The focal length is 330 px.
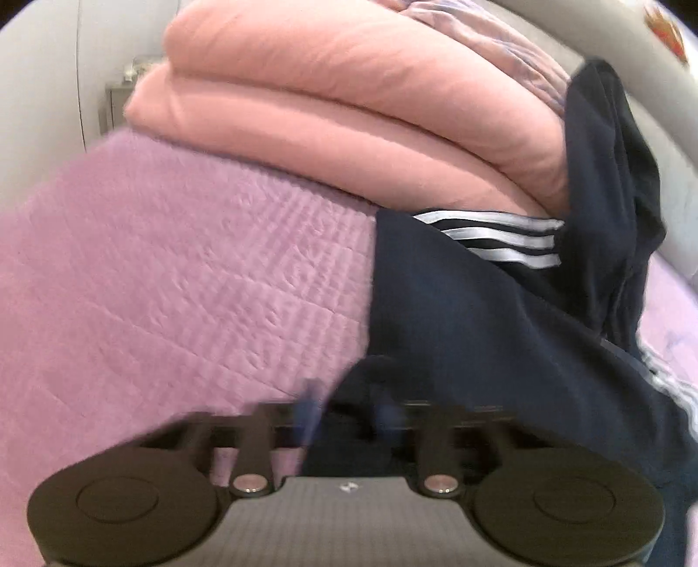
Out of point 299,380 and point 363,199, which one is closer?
point 299,380

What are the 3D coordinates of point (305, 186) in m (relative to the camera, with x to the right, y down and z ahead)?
(-0.042, -0.119, 0.302)

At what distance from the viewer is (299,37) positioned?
8.87 inches

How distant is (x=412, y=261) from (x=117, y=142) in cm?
36.4

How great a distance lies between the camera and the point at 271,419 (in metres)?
0.088

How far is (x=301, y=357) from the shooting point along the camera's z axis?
19.3cm

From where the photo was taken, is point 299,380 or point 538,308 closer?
point 299,380

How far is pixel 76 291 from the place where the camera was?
166mm

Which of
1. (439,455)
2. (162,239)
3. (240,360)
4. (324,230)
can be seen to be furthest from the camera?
(324,230)

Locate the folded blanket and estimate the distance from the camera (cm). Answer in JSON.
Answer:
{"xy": [349, 109], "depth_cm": 27.1}

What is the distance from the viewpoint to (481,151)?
26.9cm

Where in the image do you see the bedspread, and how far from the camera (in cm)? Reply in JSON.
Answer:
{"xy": [174, 284], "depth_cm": 19.5}

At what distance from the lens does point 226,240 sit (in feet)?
0.761

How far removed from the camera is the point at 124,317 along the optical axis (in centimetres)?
17.0

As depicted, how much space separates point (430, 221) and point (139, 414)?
0.880ft

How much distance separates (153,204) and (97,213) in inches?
2.15

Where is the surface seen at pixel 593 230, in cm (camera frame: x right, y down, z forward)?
(21.9, -7.0, 22.7)

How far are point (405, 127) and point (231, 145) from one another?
0.569ft

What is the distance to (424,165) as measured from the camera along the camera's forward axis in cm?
27.6
